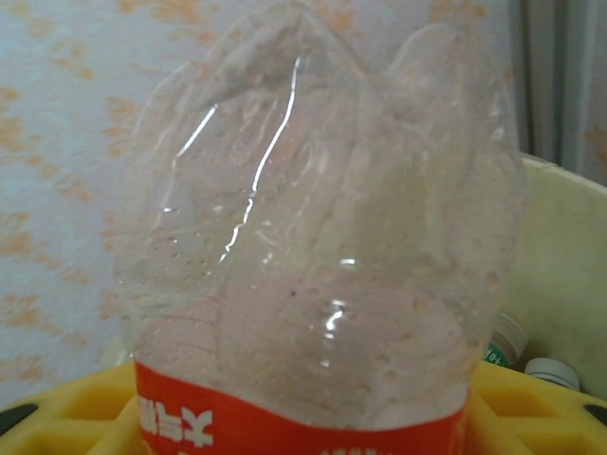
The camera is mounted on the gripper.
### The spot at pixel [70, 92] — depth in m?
around 0.226 m

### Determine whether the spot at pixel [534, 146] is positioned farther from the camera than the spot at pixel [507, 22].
yes

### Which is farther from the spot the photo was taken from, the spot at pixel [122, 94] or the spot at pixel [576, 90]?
the spot at pixel [576, 90]

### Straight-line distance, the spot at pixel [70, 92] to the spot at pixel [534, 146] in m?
around 0.368 m

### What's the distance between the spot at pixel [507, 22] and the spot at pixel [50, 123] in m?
around 0.324 m

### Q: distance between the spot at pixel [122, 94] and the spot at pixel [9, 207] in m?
around 0.123 m

